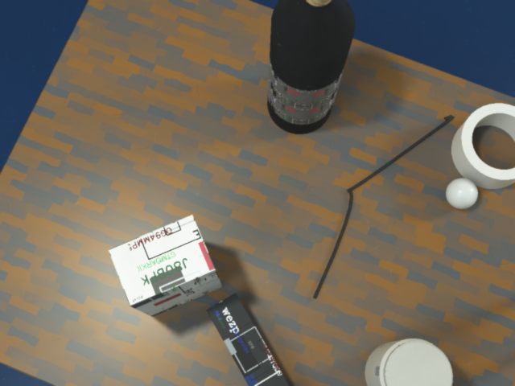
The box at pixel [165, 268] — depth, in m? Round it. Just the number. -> 0.74
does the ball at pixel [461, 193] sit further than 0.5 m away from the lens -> yes
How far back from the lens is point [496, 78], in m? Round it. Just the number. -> 1.71
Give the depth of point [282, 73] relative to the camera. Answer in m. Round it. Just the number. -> 0.78
